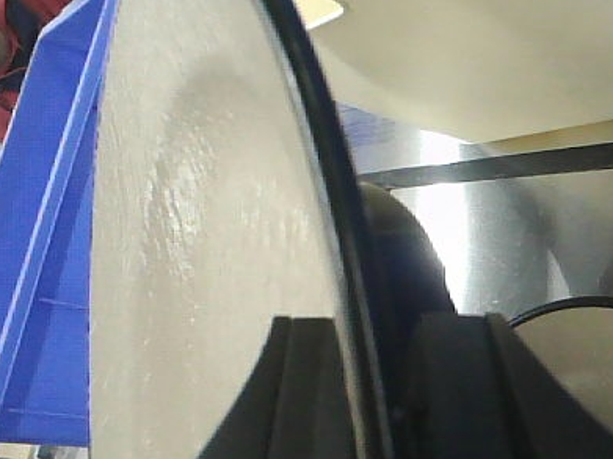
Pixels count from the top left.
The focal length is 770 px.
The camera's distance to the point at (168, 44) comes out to 20.1 centimeters.
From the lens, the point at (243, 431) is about 8.8 centimeters away.
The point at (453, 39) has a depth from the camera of 33.0 centimeters.
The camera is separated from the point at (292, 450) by 8.4 centimeters.
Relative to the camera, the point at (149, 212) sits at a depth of 23.7 centimeters.
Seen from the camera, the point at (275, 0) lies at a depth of 11.1 centimeters.
